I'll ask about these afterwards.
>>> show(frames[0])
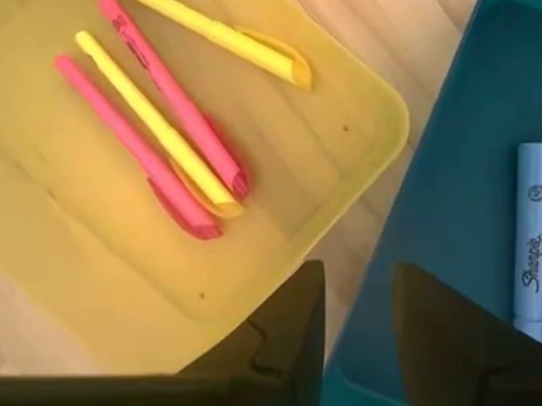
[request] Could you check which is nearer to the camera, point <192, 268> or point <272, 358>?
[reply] Point <272, 358>
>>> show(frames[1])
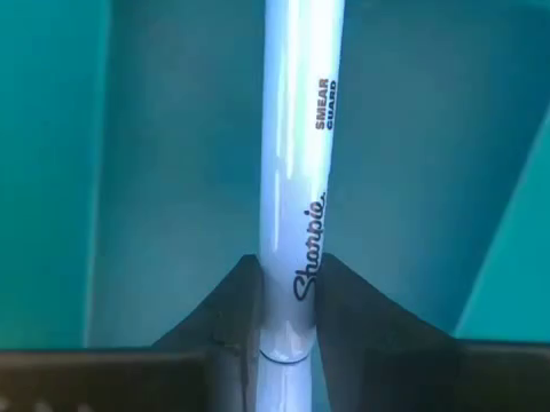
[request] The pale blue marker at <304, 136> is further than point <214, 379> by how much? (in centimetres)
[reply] 4.6 centimetres
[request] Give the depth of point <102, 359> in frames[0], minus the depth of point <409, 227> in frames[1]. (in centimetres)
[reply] 15.4 centimetres
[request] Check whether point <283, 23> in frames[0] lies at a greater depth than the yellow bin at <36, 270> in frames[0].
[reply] Nope
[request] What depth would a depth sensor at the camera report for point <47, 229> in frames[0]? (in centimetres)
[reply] 30.6 centimetres
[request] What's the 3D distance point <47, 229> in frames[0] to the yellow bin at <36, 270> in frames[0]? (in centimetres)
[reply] 2.9 centimetres
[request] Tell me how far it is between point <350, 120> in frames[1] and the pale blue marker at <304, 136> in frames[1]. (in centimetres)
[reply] 6.2 centimetres
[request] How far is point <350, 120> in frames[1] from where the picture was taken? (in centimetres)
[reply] 14.2 centimetres
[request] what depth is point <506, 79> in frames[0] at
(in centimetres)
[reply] 23.3 centimetres
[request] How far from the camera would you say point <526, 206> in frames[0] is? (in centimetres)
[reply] 22.7 centimetres
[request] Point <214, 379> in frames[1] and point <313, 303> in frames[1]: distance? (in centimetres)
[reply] 5.8 centimetres
